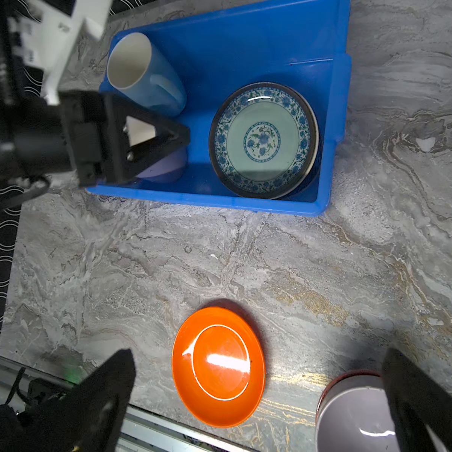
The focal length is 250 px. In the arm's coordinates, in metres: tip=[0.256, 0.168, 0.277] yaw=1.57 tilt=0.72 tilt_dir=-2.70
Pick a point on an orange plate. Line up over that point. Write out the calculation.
Orange plate: pixel (218, 361)
Going straight down, the gripper lands at: (323, 292)
Offset right in the image ~ -0.158 m
Offset up in the image ~ -0.098 m
Image right, in the arm's axes = (cos(yaw), sin(yaw)) = (cos(1.57), sin(1.57)) = (0.001, 1.000)
Image up, in the arm's axes = (-sin(yaw), cos(yaw)) = (-1.000, 0.001)
Move = offset right * image right + offset up * image up = -0.158 * (0.001, 1.000) + (-0.098) * (-1.000, 0.001) = (0.098, -0.158) m
Target = tip + move = (0.256, 0.168) + (0.098, -0.158) = (0.354, 0.010) m
Distance to move = sqrt(0.098**2 + (-0.158)**2) = 0.186 m
Lined up to begin with (within 0.02 m)? 0.186 >= 0.02, so no
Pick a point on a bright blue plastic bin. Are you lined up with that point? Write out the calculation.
Bright blue plastic bin: pixel (278, 41)
Going straight down, the gripper lands at: (323, 292)
Offset right in the image ~ -0.041 m
Offset up in the image ~ 0.329 m
Image right, in the arm's axes = (cos(yaw), sin(yaw)) = (cos(1.57), sin(1.57)) = (0.001, 1.000)
Image up, in the arm's axes = (-sin(yaw), cos(yaw)) = (-1.000, 0.001)
Move = offset right * image right + offset up * image up = -0.041 * (0.001, 1.000) + 0.329 * (-1.000, 0.001) = (-0.329, -0.041) m
Target = tip + move = (0.256, 0.168) + (-0.329, -0.041) = (-0.073, 0.127) m
Distance to move = sqrt((-0.329)**2 + (-0.041)**2) = 0.332 m
Lined up (within 0.02 m)? 0.332 >= 0.02, so no
